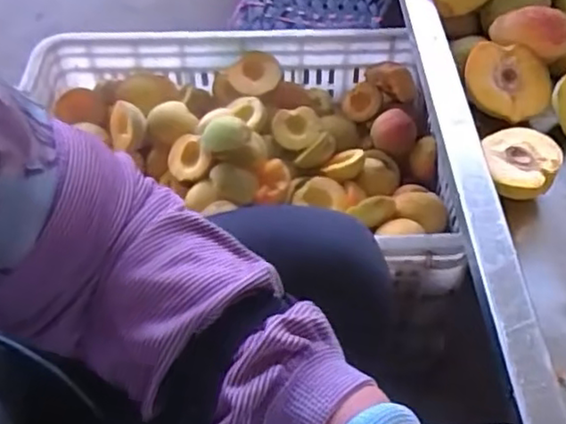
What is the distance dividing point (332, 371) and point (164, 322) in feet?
0.269

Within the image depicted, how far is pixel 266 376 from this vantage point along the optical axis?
293 millimetres

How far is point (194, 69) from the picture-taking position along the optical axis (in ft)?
2.919

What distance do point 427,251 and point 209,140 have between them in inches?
10.23

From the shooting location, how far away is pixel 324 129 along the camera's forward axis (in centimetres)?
82.4

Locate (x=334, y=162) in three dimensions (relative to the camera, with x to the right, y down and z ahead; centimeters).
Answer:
(6.3, -6.0, 79.5)

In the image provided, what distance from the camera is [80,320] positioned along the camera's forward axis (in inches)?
13.51

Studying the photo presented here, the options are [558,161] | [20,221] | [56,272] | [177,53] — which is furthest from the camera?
[177,53]

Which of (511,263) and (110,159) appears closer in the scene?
(110,159)

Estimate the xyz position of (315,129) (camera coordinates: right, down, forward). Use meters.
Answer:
(0.040, -0.104, 0.821)

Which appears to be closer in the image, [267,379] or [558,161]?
[267,379]

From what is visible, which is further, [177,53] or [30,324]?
[177,53]

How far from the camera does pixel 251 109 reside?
821mm

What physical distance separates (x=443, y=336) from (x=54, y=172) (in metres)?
0.546

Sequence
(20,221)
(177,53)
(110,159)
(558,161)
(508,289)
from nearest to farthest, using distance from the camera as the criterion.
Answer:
1. (20,221)
2. (110,159)
3. (508,289)
4. (558,161)
5. (177,53)

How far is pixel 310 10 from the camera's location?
3.312 feet

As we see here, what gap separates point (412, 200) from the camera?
0.752 metres

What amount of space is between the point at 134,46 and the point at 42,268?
61.8 centimetres

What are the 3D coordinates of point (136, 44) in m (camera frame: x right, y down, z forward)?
(-0.194, -0.222, 0.866)

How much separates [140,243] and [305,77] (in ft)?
2.040

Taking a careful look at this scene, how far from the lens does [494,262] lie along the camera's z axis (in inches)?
16.53

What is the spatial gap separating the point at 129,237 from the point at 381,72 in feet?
2.010

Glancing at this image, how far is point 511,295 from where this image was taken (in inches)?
16.01
